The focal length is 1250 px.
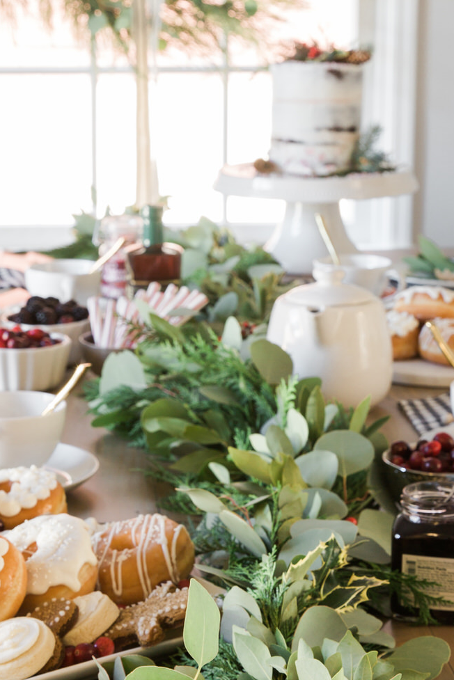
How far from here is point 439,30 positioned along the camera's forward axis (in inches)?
133

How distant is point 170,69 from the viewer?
341cm

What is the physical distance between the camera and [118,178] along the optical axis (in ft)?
11.5

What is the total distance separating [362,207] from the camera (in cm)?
357

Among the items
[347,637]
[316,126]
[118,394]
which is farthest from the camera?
[316,126]

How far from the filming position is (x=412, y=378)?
166 centimetres

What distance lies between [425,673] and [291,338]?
2.01 ft

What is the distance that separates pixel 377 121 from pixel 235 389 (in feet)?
7.46

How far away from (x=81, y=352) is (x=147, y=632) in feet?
2.90

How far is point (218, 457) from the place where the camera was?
122 centimetres

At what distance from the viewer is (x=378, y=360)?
1.35 m

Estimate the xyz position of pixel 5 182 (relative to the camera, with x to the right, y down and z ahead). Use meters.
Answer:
(-0.62, -0.44, 3.48)

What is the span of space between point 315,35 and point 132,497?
2.43 m

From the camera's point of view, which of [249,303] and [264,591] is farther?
[249,303]

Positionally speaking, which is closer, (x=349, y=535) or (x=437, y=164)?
(x=349, y=535)

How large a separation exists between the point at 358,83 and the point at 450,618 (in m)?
1.41

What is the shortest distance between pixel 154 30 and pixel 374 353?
1.99 m

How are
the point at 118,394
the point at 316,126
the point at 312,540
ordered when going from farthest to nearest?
the point at 316,126
the point at 118,394
the point at 312,540

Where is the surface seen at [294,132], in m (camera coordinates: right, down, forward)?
(0.12, -0.36, 2.20)

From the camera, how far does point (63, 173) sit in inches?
137

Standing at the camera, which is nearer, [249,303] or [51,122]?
[249,303]

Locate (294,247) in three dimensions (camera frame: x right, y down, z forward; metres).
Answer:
(0.12, -0.16, 2.22)

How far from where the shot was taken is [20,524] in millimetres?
985
